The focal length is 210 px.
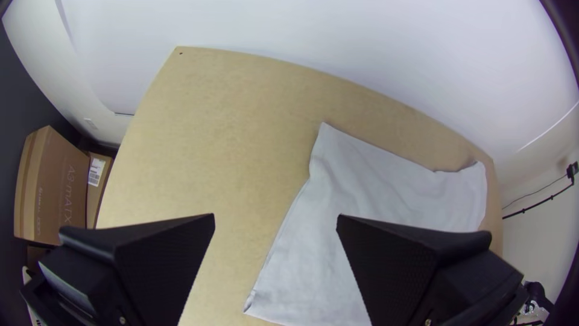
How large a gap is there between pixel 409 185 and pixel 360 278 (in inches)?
14.53

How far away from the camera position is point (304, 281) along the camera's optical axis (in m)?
0.264

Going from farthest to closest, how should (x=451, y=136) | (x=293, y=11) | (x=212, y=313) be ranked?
(x=451, y=136)
(x=293, y=11)
(x=212, y=313)

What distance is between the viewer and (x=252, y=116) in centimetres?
34.7

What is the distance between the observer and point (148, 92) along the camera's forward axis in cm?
32.6

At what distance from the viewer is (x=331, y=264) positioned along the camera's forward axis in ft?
0.919

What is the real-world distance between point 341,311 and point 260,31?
523 mm

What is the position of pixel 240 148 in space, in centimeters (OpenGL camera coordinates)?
(-5.6, 2.6, -32.0)

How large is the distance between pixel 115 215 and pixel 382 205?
444mm

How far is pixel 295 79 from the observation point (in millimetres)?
401

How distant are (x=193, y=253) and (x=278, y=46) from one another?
0.425 meters

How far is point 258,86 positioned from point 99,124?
0.954m

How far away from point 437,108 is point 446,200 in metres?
0.274

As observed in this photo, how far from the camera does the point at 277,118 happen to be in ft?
1.166

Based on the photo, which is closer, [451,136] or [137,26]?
[137,26]

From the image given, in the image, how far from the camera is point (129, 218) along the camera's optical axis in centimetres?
24.6

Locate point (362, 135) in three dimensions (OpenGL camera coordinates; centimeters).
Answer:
(16.9, 5.8, -38.1)

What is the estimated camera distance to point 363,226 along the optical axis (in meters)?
0.081

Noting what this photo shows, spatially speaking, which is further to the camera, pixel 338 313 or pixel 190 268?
pixel 338 313

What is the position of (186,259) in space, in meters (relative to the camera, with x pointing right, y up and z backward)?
(-0.037, -0.038, -0.073)

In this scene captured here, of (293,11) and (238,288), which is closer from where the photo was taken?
(238,288)

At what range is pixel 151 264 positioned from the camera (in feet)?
0.166

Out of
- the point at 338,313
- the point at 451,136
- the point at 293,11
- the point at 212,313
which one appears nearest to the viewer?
the point at 212,313
